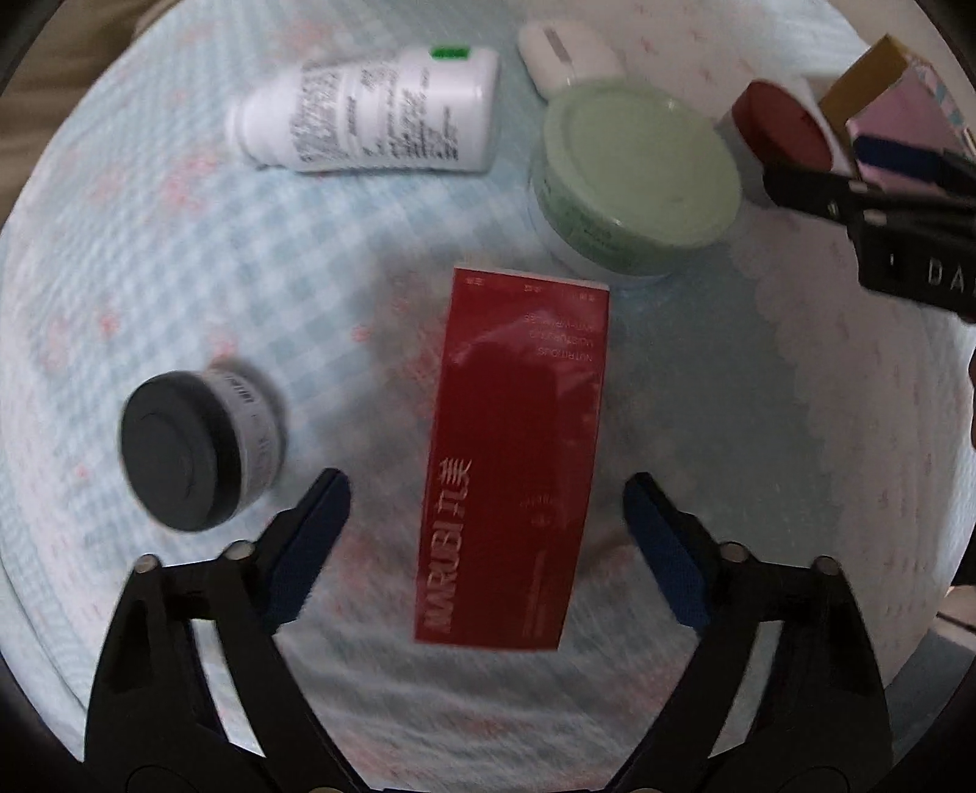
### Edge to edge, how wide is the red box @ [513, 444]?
around 4.0 cm

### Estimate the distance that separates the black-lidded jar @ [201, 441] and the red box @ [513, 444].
around 8.5 cm

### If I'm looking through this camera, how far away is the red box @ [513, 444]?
around 8.8 cm

